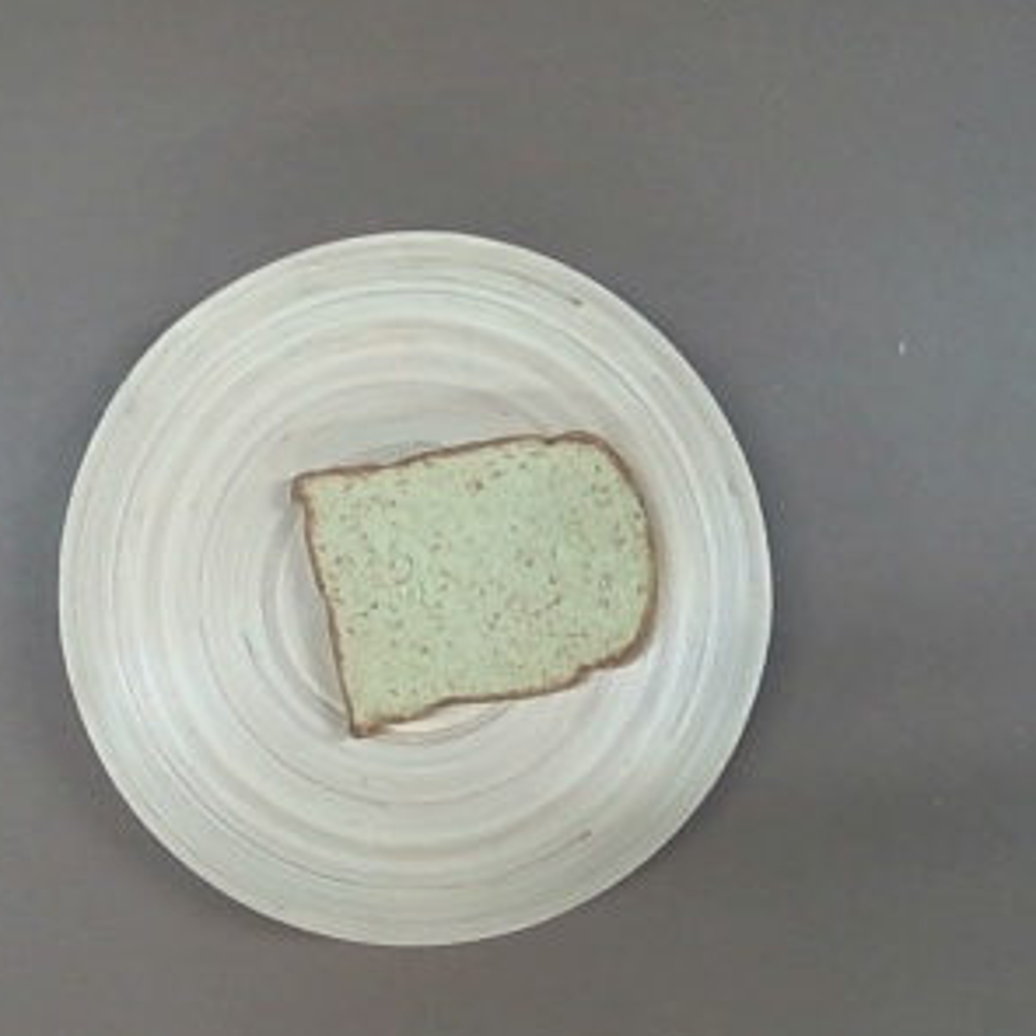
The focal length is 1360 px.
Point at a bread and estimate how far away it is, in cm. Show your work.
Position in the image: (484, 572)
Endpoints: (326, 607), (650, 531)
Size in pixels = sqrt((650 - 326)^2 + (607 - 531)^2) = 333 px
Real size: about 14.4 cm
Depth = focal length * real size / size in pixels = 1360 * 14.4 / 333 = 58.8 cm
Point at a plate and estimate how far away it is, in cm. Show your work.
Position in the image: (474, 820)
Endpoints: (61, 589), (768, 589)
Size in pixels = 768 - 61 = 707 px
Real size: about 31.3 cm
Depth = focal length * real size / size in pixels = 1360 * 31.3 / 707 = 60.2 cm
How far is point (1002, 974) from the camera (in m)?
0.63
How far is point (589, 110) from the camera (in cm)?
60.7
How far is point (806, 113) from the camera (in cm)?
60.5
